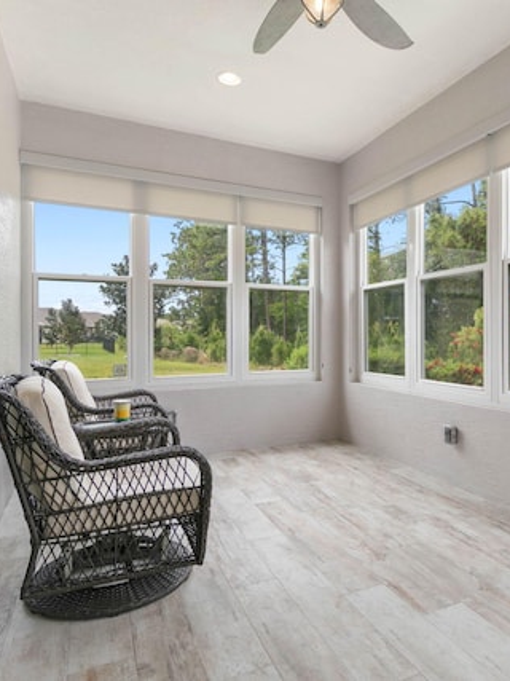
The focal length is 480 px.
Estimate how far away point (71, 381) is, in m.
3.048
